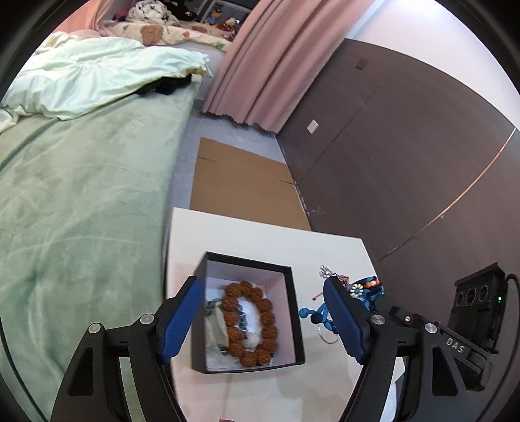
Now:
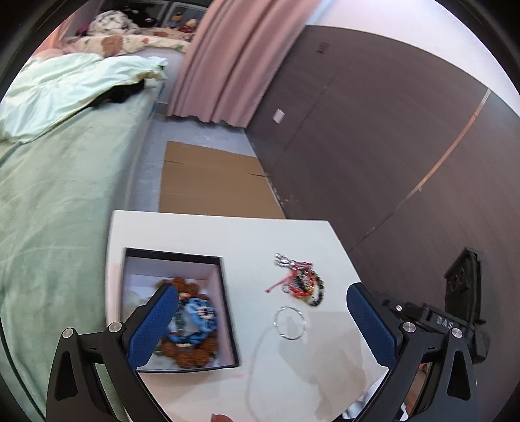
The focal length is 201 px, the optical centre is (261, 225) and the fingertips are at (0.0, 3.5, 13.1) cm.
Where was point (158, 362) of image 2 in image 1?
[222, 361]
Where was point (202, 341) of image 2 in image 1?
[262, 341]
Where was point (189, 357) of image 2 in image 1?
[254, 356]
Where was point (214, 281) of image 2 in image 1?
[281, 288]
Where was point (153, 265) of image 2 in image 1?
[226, 269]
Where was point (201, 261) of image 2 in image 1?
[271, 269]
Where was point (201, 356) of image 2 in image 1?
[264, 356]
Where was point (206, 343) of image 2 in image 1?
[266, 343]
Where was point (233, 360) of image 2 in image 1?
[295, 359]
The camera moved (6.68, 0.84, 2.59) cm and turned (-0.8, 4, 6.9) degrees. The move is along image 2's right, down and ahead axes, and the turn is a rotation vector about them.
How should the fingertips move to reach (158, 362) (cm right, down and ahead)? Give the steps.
In image 1: (222, 361)
Lens distortion: too large to triangulate
Depth ≈ 14.6 cm
Right of the camera ≈ -10.4 cm
Down from the camera ≈ 13.7 cm
Offset = (right, down, depth) − fingertips = (-10.4, 13.7, 14.6) − (0.0, 3.5, 13.1) = (-10.4, 10.2, 1.5) cm
Between the fingers? no
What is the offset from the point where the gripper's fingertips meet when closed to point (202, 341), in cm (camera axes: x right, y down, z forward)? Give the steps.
In image 1: (262, 341)
Lens distortion: too large to triangulate
Depth ≈ 17.3 cm
Right of the camera ≈ -6.0 cm
Down from the camera ≈ 11.8 cm
Offset = (right, down, depth) − fingertips = (-6.0, 11.8, 17.3) − (0.0, 3.5, 13.1) = (-6.0, 8.3, 4.2) cm
Between the fingers? no
